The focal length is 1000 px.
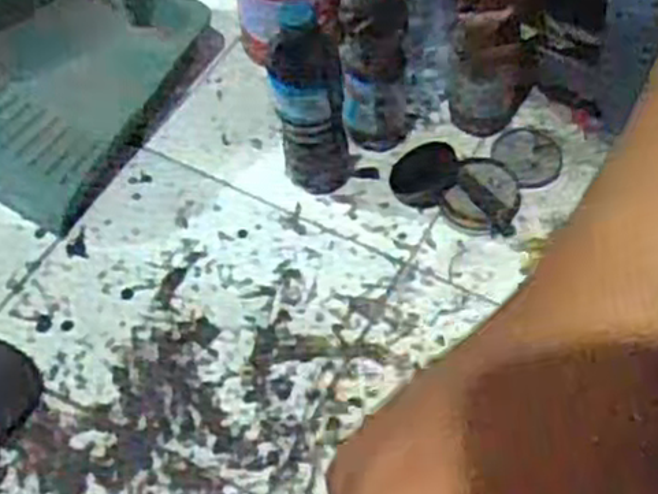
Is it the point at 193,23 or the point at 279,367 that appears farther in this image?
the point at 193,23

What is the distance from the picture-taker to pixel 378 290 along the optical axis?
899 millimetres

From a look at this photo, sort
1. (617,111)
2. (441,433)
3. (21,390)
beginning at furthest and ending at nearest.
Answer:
(617,111), (21,390), (441,433)

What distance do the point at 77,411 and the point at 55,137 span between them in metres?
0.275

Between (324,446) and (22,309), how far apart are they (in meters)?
0.290

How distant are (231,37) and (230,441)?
16.45 inches

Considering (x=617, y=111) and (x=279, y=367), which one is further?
(x=617, y=111)

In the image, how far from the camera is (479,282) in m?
0.895

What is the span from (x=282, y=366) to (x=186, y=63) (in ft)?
1.109

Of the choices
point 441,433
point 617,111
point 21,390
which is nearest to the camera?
point 441,433

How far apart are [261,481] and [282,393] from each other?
2.86 inches

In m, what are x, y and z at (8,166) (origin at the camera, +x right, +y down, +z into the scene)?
(-0.297, -0.078, 0.982)

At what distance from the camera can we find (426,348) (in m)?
0.870

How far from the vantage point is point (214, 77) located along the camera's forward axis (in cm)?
101.5

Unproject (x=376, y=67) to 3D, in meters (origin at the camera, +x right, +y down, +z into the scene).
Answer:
(0.045, -0.166, 0.917)

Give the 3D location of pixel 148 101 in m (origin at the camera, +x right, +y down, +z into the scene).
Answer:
(-0.175, -0.143, 1.000)

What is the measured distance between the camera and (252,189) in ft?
3.164

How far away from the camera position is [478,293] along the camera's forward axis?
89.3 centimetres

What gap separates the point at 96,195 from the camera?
3.135 feet

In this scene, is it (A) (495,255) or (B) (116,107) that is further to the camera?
(B) (116,107)

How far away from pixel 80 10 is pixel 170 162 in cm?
19.6

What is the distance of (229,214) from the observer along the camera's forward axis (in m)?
0.946

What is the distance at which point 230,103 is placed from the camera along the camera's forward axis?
1.003 m
